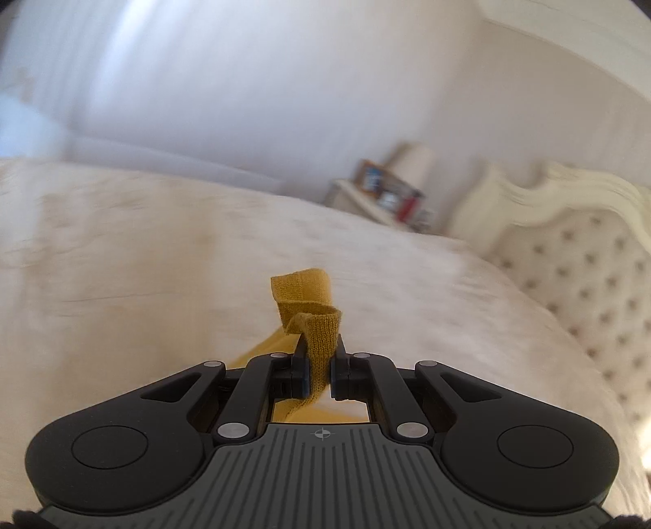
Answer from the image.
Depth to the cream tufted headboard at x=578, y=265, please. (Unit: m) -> 0.971
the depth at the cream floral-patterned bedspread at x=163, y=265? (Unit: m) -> 0.331
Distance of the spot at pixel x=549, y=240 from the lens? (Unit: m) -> 1.072
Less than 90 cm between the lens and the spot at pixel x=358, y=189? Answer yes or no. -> No.
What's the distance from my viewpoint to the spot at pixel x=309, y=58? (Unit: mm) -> 986
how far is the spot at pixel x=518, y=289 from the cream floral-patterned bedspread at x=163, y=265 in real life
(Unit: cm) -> 126.0
